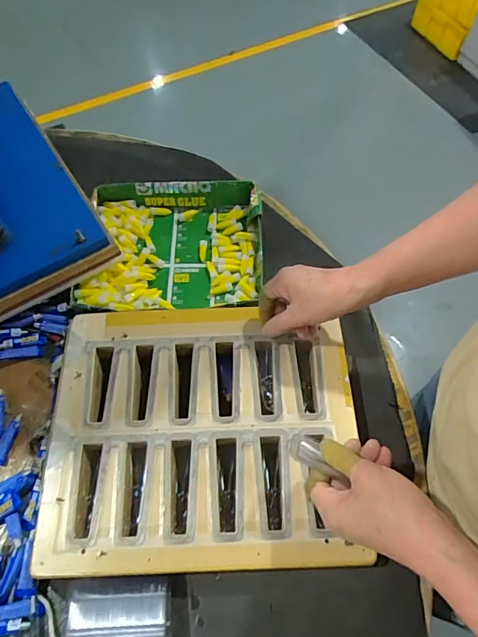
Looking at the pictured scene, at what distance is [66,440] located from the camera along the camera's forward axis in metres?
0.471

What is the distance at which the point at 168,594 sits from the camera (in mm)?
427

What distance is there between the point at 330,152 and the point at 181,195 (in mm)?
1521

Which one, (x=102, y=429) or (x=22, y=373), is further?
(x=22, y=373)

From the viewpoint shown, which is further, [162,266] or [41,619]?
[162,266]

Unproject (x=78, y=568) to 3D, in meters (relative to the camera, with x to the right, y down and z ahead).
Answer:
(-0.155, 0.241, 0.412)

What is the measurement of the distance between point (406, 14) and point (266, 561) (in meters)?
2.742

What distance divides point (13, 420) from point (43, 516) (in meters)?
0.134

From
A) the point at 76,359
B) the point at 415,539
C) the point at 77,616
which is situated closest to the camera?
the point at 415,539

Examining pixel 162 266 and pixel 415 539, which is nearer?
pixel 415 539

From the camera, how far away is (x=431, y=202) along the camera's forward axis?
203.6cm

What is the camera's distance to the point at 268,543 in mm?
424

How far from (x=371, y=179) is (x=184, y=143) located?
112.5 centimetres

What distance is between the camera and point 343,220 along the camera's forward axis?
7.077 feet

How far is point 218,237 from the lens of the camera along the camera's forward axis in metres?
0.639

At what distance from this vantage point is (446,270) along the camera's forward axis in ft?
1.357

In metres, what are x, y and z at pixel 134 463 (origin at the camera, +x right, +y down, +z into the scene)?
(-0.113, 0.157, 0.461)

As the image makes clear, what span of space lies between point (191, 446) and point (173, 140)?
2333 mm

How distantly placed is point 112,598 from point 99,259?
0.388 metres

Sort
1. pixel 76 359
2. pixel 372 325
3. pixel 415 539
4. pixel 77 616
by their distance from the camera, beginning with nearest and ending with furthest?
1. pixel 415 539
2. pixel 77 616
3. pixel 76 359
4. pixel 372 325

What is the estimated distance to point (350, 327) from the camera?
57.5 centimetres

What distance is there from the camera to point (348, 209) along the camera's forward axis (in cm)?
212.7

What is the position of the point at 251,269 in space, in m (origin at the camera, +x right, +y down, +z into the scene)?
(0.018, -0.070, 0.612)
